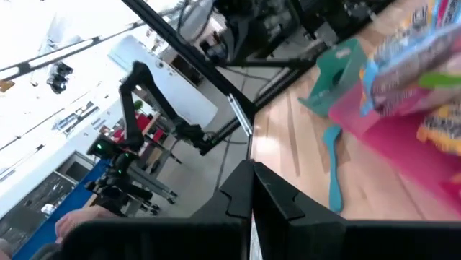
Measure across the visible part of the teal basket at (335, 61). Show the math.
Physical size ≈ 15.3 cm
Opposite edges: (306, 106), (359, 44)
Apparent size = √((359 - 306)² + (106 - 44)²) = 82 px
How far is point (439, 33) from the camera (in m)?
0.231
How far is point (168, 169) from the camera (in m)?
4.651
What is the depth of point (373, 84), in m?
0.257
